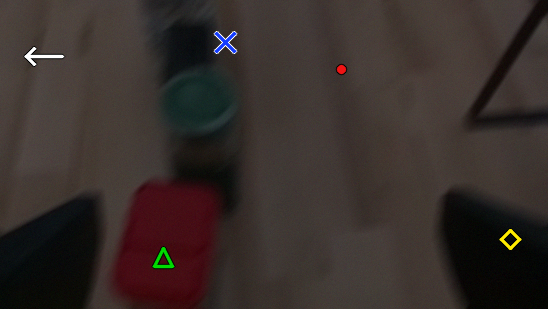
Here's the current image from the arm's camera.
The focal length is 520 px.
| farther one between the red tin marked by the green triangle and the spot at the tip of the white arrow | the spot at the tip of the white arrow |
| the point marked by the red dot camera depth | 17.3 inches |
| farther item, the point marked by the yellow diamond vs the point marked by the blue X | the point marked by the blue X |
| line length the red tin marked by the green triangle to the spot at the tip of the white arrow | 10.7 inches |
